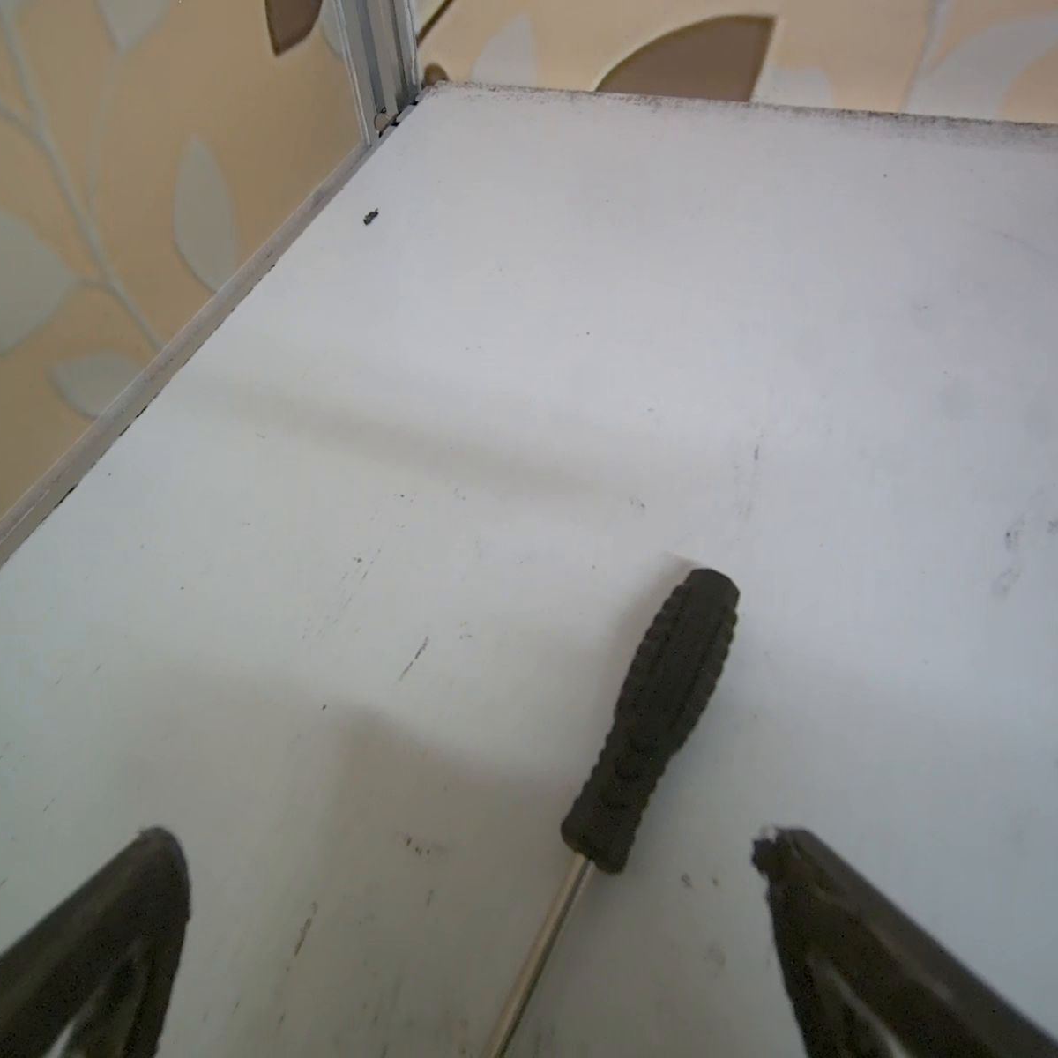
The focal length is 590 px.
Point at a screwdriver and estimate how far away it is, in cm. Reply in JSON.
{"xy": [677, 659], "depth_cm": 14.4}
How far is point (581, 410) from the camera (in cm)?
21.2
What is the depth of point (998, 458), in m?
0.184
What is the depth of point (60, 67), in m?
0.244
